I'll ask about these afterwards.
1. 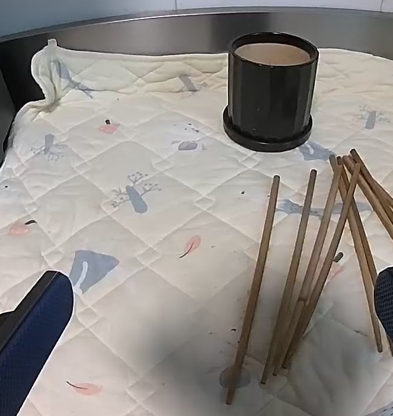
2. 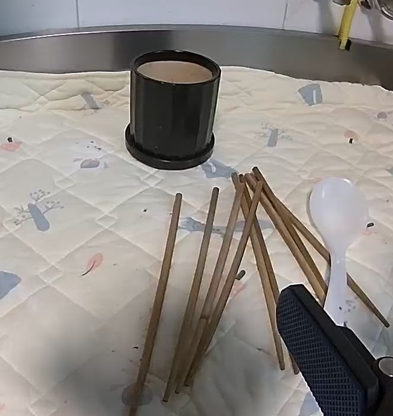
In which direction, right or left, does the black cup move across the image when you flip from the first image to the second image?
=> left
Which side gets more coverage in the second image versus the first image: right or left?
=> right
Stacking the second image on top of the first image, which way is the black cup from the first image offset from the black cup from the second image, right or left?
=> right
